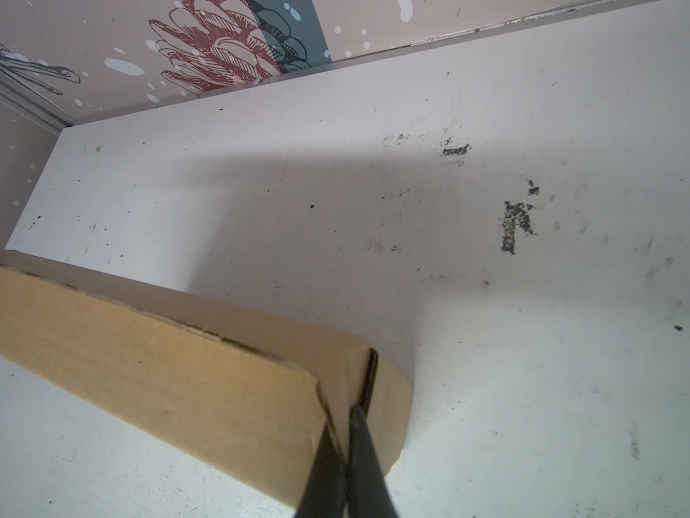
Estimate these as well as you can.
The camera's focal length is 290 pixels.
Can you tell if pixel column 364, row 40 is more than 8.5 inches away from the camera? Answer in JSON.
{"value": true}
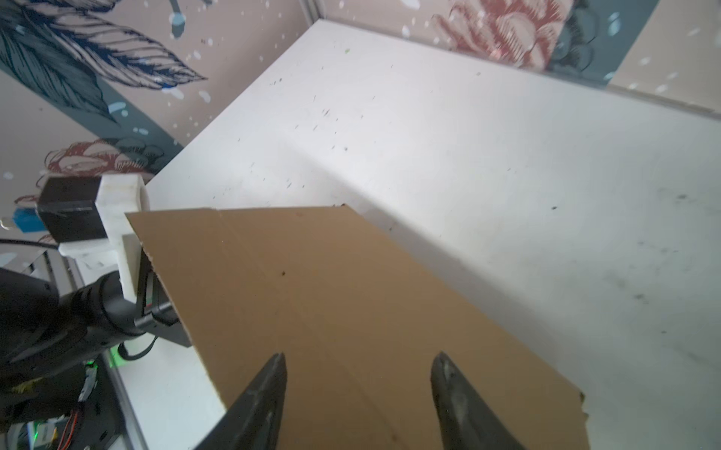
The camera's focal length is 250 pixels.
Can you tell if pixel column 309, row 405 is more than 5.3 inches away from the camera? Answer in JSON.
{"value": false}
